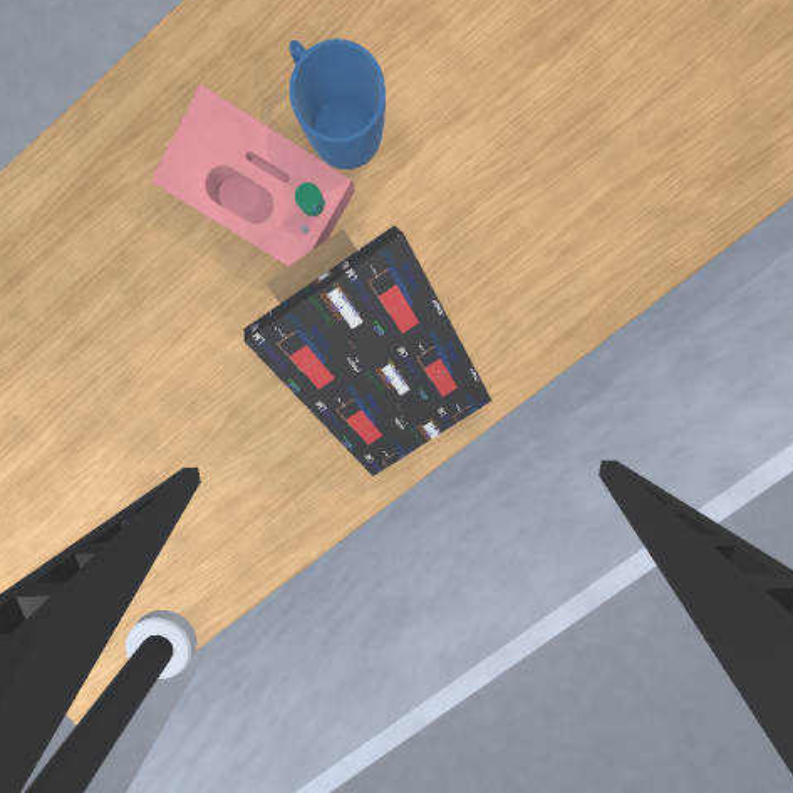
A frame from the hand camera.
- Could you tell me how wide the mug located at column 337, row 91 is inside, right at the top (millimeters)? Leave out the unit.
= 87
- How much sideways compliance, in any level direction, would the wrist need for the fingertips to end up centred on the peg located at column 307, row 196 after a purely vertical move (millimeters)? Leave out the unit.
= 205
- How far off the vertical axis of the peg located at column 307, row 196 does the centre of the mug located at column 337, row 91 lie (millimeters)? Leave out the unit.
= 99
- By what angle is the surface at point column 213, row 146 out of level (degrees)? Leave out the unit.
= 0
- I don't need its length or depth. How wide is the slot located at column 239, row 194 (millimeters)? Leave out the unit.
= 43
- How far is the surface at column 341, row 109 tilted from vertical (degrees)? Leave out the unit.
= 90
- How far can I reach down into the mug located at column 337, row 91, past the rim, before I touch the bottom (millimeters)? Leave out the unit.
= 89
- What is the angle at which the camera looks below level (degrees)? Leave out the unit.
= 82
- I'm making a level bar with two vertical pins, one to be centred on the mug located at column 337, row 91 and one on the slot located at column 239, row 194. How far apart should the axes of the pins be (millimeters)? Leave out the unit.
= 145
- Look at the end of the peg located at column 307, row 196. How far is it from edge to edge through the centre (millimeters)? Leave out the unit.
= 29
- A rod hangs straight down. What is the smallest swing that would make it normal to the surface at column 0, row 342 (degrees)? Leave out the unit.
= 0
